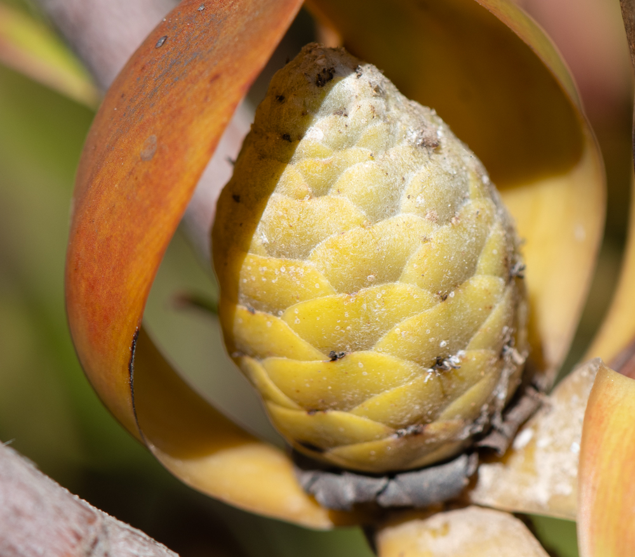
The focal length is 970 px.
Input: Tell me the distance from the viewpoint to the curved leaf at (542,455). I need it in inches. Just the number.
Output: 3.1
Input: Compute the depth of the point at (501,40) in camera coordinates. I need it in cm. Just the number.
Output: 7.9
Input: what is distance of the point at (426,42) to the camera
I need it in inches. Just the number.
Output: 3.3
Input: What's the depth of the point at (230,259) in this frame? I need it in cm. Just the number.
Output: 6.9
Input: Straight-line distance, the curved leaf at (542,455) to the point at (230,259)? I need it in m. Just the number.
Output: 0.030
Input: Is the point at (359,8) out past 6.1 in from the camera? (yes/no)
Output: no
